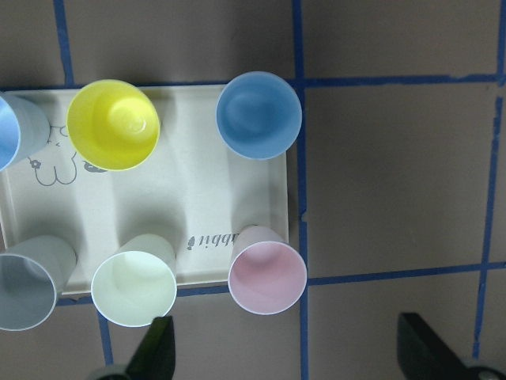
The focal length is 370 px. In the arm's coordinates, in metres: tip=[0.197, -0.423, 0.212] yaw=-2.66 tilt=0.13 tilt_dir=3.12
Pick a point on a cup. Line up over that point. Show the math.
Cup: pixel (34, 259)
Spot straight below the gripper: (244, 210)
Error right in the image ≈ -0.176 m
Error up in the image ≈ -0.017 m
Image right, in the arm's axes = (cos(yaw), sin(yaw)) = (cos(-2.66), sin(-2.66)) = (-0.886, -0.463)
Image up, in the arm's axes = (-sin(yaw), cos(yaw)) = (0.463, -0.886)
Move = error right · image right + error up · image up = -0.176 · (-0.886, -0.463) + (-0.017) · (0.463, -0.886) = (0.148, 0.097) m
Goal = tip + move = (0.197, -0.423) + (0.148, 0.097) = (0.345, -0.326) m
Length of the move = √(0.148² + 0.097²) = 0.177 m
Lined up before the move (within 0.02 m)? 0.177 ≥ 0.02, so no
